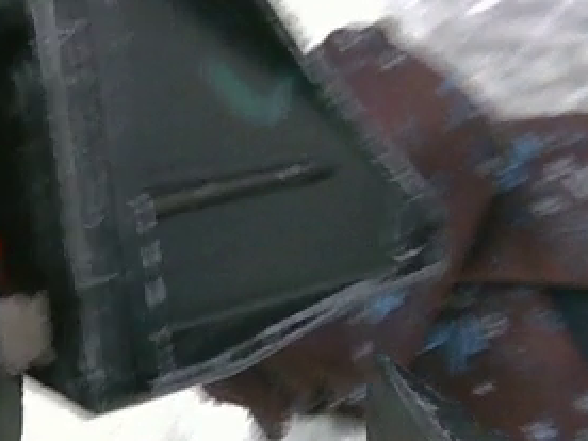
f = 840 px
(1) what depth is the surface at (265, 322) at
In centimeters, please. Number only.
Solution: 12.3
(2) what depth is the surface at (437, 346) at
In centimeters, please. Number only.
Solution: 19.8
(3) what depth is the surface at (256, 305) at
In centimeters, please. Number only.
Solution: 12.4
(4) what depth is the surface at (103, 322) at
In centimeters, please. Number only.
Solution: 9.8
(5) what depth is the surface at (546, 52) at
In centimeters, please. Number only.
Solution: 20.6
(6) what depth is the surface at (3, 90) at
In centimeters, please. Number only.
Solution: 10.5
